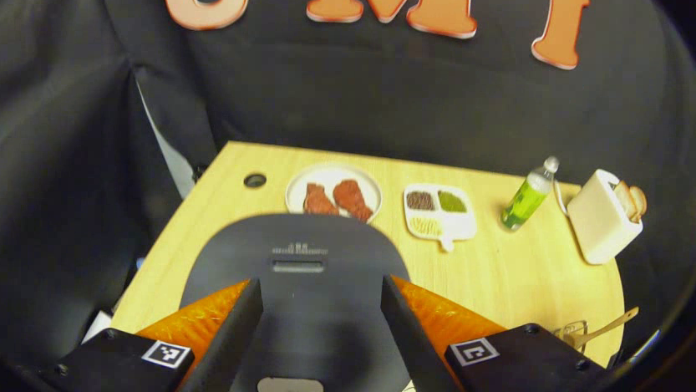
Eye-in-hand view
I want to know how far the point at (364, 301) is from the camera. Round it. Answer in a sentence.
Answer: The estimated depth of the point at (364, 301) from the camera is 21 cm.
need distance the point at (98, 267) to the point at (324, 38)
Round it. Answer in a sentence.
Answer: The point at (324, 38) lies at a distance from the point at (98, 267) of about 107 cm.
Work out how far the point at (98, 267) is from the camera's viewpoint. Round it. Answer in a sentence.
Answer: The image puts the point at (98, 267) at a depth of 58 cm.
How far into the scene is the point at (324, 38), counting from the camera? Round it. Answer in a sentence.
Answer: From where the picture was taken, the point at (324, 38) is about 48 cm away.
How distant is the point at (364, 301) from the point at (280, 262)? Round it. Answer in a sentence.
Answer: The estimated distance from the point at (364, 301) to the point at (280, 262) is 9 cm.
